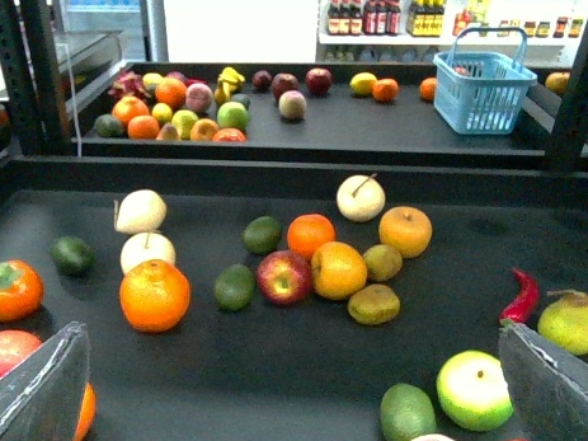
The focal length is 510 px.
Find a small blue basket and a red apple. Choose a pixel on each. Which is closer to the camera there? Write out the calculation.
Small blue basket: pixel (479, 98), depth ≈ 127.5 cm
Red apple: pixel (8, 348), depth ≈ 59.0 cm
Comparison: 59.0 < 127.5
Answer: red apple
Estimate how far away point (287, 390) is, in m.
0.61
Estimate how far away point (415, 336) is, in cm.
68.5
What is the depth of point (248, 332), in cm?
69.9
